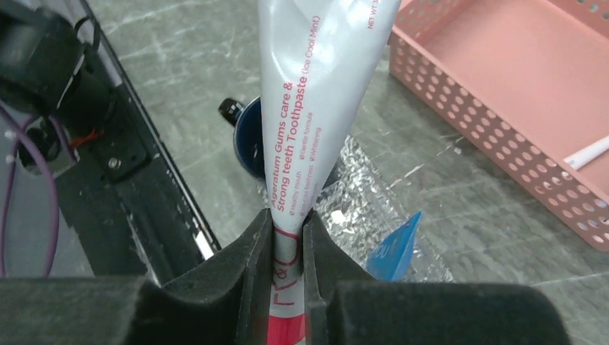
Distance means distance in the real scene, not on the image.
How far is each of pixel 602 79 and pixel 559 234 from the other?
174 millimetres

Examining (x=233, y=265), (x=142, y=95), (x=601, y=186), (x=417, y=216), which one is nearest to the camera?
(x=233, y=265)

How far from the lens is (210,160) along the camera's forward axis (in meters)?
0.405

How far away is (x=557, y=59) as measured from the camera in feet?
1.273

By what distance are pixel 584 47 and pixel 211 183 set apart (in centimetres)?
42.5

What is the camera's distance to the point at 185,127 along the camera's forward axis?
42.1cm

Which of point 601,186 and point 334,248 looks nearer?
point 334,248

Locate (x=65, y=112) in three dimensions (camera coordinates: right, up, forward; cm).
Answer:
(-24.9, 6.3, 37.7)

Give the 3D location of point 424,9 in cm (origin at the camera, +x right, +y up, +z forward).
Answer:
(12.0, 16.2, 36.4)

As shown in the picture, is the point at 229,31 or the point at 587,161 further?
the point at 229,31

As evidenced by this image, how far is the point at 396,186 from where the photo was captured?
37.0cm

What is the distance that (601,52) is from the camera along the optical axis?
384 millimetres

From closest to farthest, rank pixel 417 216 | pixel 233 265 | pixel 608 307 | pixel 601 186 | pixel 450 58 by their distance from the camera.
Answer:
pixel 233 265, pixel 417 216, pixel 608 307, pixel 601 186, pixel 450 58

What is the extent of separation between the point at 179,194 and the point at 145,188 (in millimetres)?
40

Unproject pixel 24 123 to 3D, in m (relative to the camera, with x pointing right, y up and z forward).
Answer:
(-0.336, 0.058, 0.434)

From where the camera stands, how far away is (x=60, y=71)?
1.074 ft

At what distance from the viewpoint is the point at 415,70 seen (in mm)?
357

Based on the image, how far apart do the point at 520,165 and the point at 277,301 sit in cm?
28.1

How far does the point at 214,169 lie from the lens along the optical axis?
1.314 ft

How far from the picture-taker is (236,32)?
454 millimetres

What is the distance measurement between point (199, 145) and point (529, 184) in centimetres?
33.6

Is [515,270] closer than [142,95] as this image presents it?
Yes

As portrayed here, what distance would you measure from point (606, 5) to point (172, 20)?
19.29 inches
